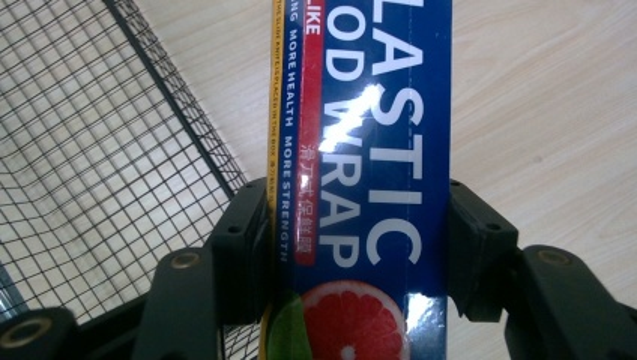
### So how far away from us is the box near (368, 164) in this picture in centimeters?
Approx. 8.1 centimeters

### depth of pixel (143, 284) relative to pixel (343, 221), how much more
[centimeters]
Approx. 17.2 centimeters

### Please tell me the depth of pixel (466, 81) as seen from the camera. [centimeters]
Approx. 25.6 centimeters

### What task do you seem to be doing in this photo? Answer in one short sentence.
You seem to be moving a box of plastic food wrap with the gripper.

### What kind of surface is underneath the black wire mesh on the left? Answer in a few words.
a light wood-look surface

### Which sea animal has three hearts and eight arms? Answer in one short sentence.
An octopus has three hearts and eight arms.

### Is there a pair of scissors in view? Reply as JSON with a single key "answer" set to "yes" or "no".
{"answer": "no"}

